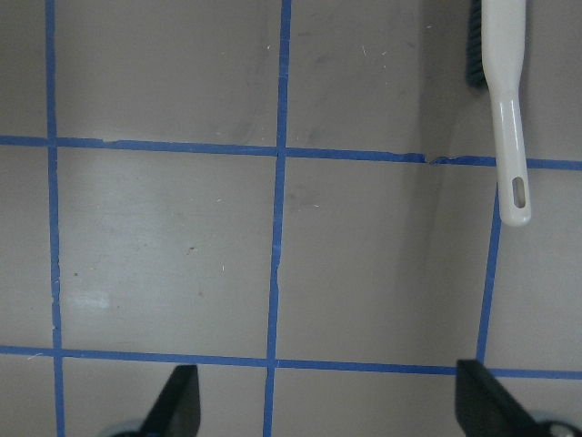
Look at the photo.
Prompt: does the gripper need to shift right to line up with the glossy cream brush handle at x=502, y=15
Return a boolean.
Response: True

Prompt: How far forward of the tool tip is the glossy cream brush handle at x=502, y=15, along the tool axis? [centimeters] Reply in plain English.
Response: Measured along the approach axis, the fingertips are short of the glossy cream brush handle at x=502, y=15 by 23.9cm.

